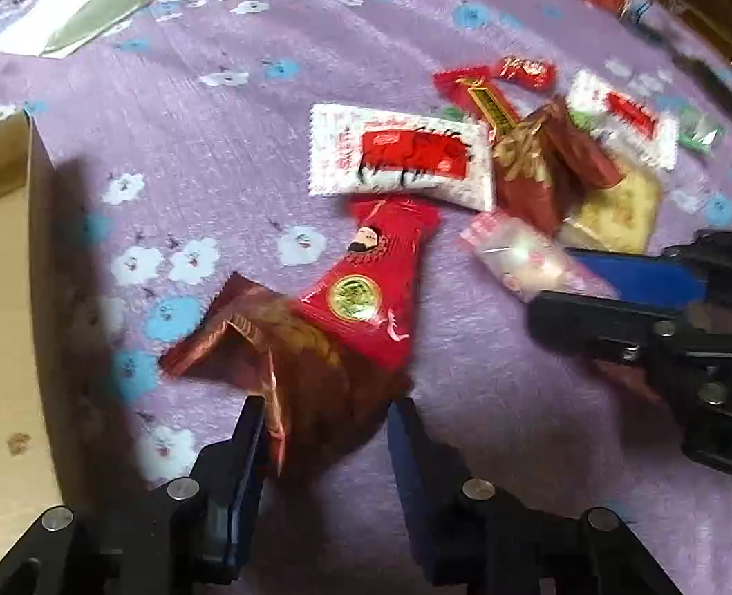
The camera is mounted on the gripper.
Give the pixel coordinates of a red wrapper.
(368, 287)
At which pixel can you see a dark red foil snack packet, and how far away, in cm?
(312, 376), 11 cm
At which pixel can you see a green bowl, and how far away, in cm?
no green bowl in view
